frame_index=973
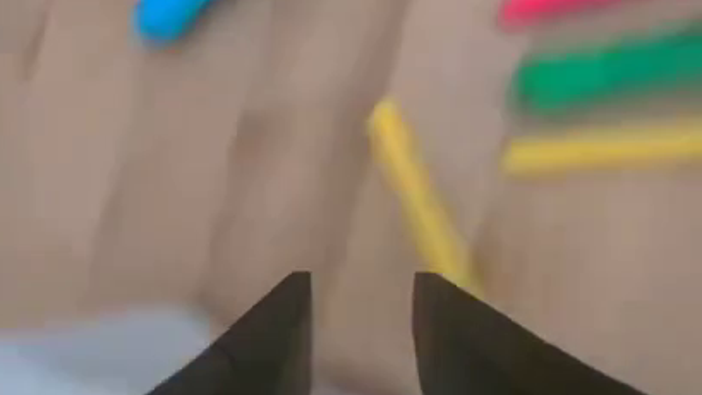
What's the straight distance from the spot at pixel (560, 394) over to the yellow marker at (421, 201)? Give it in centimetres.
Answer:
12.4 centimeters
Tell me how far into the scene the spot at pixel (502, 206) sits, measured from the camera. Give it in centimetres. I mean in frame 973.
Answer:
18.8 centimeters
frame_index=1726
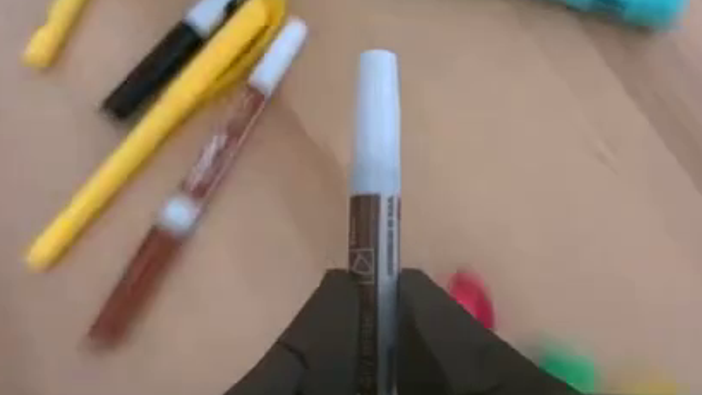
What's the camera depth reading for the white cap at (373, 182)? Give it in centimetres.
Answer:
10.8 centimeters
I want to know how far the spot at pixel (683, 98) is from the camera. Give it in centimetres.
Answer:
21.5 centimeters
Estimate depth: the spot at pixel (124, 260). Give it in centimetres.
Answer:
19.4 centimeters
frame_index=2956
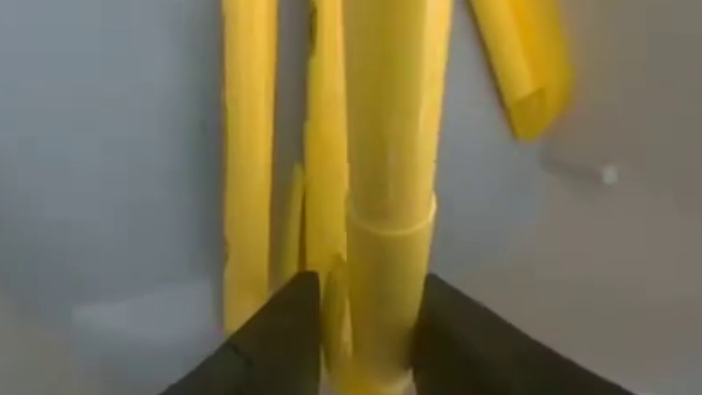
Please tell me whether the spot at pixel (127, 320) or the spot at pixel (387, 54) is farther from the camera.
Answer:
The spot at pixel (127, 320)
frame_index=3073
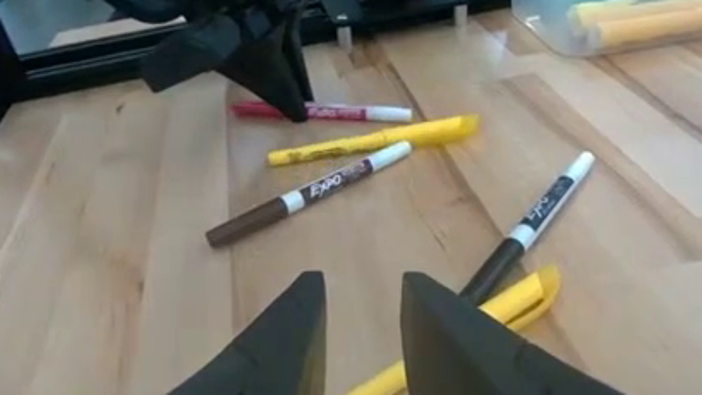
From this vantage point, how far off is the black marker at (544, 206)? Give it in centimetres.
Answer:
29.1 centimeters
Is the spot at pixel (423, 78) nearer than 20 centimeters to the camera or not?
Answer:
No
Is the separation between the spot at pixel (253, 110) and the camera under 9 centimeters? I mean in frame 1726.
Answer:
No
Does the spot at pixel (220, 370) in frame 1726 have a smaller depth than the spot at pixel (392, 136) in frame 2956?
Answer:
No
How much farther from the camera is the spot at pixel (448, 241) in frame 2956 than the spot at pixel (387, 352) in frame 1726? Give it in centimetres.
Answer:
5.4 centimeters
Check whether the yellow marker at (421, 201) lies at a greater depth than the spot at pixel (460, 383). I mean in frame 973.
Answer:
Yes
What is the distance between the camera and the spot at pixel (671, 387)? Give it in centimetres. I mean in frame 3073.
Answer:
21.3 centimeters
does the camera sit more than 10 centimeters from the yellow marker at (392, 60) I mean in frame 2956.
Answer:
No
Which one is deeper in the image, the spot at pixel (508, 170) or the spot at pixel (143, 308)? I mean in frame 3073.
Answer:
The spot at pixel (508, 170)
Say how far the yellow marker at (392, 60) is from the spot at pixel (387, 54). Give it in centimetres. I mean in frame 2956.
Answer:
0.1 centimeters
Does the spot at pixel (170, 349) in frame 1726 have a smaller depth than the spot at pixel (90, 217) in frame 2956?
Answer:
No
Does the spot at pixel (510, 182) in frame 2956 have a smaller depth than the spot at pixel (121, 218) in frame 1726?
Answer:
Yes
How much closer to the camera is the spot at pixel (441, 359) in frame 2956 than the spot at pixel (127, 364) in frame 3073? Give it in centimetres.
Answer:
15.8 centimeters
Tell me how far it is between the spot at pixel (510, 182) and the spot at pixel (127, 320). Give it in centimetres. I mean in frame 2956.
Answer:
10.1 centimeters
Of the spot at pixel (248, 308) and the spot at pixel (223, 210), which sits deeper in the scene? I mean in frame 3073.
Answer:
The spot at pixel (223, 210)
